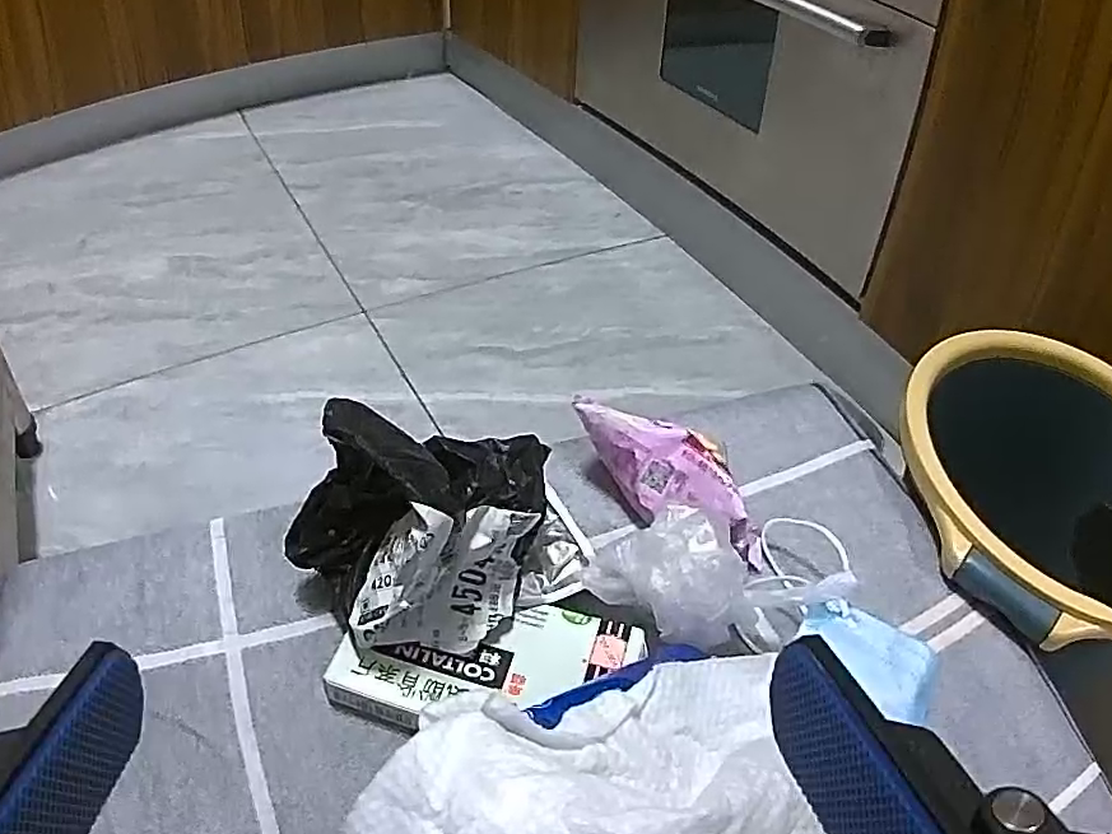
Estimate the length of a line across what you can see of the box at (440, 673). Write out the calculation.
Physical size: about 14.2 cm
Endpoints: (326, 691), (645, 642)
Size in pixels = sqrt((645 - 326)^2 + (691 - 642)^2) = 323 px
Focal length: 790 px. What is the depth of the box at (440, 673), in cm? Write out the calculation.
Distance = focal length * physical size / size in pixels = 790 * 14.2 / 323 = 34.7 cm
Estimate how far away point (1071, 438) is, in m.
0.468
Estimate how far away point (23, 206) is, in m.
1.186
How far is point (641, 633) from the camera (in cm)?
33.9
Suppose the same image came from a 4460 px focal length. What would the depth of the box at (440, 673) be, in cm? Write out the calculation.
Distance = focal length * physical size / size in pixels = 4460 * 14.2 / 323 = 196.1 cm
